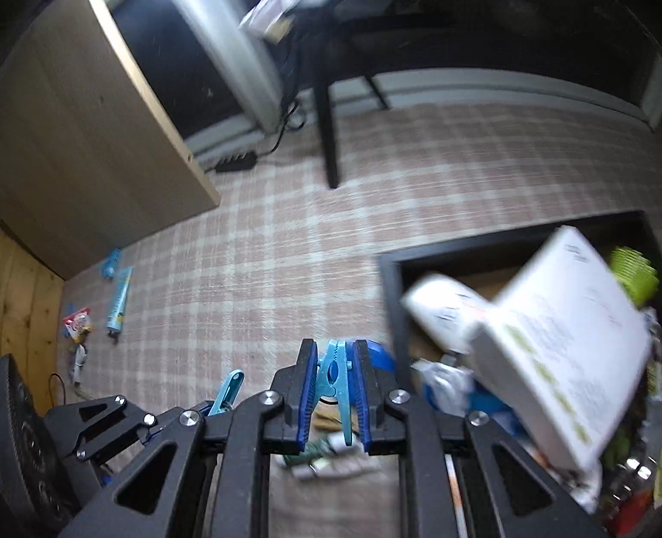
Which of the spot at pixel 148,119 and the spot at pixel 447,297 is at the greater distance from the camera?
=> The spot at pixel 148,119
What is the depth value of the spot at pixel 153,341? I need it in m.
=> 0.269 m
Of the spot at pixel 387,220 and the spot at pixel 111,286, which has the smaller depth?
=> The spot at pixel 387,220
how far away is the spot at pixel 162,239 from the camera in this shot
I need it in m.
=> 0.329 m
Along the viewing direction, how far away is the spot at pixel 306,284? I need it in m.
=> 0.243 m
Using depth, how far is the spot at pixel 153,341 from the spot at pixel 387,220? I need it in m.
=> 0.309 m
